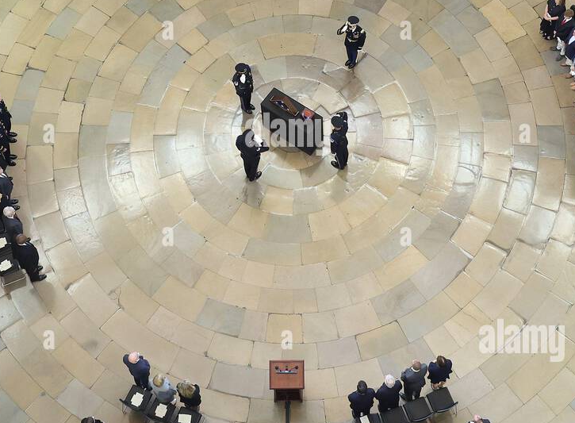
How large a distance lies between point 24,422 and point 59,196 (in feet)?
19.3

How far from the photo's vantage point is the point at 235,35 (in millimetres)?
24989

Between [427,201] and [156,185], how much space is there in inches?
271

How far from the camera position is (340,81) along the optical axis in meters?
24.1

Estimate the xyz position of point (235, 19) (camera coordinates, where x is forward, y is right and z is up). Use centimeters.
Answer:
(2528, -150, 550)

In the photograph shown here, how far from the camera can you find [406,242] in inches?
859

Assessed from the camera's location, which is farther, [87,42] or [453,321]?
[87,42]

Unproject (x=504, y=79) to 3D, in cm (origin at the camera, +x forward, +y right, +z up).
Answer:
(2402, 587, 357)

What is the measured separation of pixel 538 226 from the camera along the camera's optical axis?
21.8 m

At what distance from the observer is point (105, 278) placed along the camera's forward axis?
21503 mm

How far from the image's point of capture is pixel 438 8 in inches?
995

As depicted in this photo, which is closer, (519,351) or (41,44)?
(519,351)

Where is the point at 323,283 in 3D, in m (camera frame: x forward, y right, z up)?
(21.33, 0.85, -1.72)

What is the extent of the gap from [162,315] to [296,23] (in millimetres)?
9376

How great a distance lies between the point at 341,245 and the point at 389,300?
1820mm

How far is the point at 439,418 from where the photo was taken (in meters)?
19.5

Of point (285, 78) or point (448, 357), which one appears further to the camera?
point (285, 78)

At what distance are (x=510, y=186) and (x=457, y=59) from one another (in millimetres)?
4153

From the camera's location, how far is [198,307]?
69.0 feet

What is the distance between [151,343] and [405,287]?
607 cm

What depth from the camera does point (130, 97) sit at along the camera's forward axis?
24120 mm
